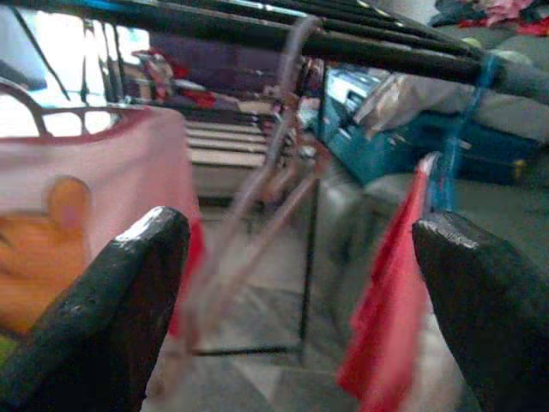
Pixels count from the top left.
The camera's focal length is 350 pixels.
the surface at column 360, row 222 depth from viewpoint (inches) = 34
the black rack rail at column 256, row 30 depth from viewpoint (inches) = 10
the surface at column 12, row 260 depth from viewpoint (inches) = 10
the surface at column 533, row 174 depth from viewpoint (inches) = 36
the surface at column 504, row 79 depth from viewpoint (inches) = 11
the surface at column 45, row 163 depth from viewpoint (inches) = 11
Euclidean the surface at column 360, row 222–the black rack rail at column 256, row 30 (inches) = 27
farther from camera (the surface at column 513, row 330 vs the surface at column 16, row 143) = surface at column 16, row 143
